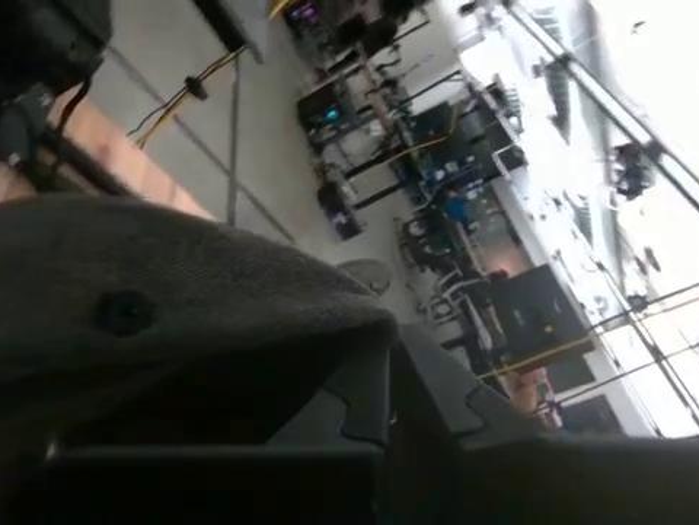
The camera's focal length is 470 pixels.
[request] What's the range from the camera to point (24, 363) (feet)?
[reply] 0.3 feet
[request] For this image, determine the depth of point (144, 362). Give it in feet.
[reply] 0.3 feet
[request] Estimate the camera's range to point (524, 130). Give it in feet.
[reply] 17.3 feet
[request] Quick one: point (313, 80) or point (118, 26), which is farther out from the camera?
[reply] point (313, 80)
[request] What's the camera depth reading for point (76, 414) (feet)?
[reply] 0.3 feet
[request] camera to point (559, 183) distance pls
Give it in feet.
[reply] 17.1 feet
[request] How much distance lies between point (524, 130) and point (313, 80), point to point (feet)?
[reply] 8.5 feet
